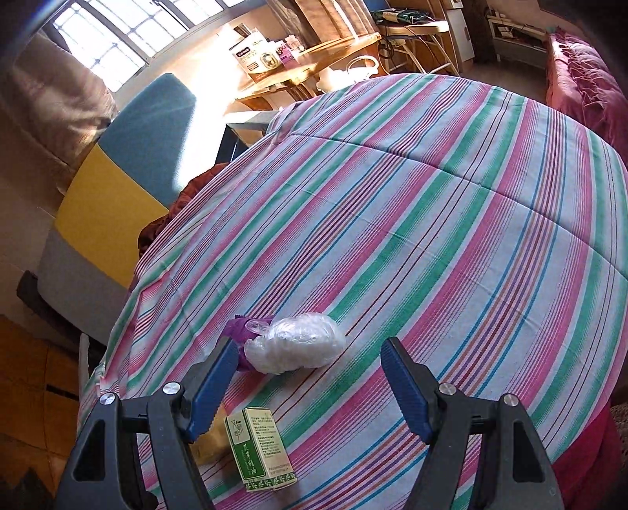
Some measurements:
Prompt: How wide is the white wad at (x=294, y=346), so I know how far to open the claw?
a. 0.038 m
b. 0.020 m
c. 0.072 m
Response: a. 0.038 m

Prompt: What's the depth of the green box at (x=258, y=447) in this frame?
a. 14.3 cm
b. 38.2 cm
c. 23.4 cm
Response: a. 14.3 cm

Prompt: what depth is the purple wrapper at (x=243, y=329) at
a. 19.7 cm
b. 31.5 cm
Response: a. 19.7 cm

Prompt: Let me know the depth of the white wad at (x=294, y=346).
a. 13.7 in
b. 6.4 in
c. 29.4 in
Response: b. 6.4 in

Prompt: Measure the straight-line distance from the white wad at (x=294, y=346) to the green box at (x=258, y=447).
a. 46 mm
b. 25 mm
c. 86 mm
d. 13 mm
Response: c. 86 mm

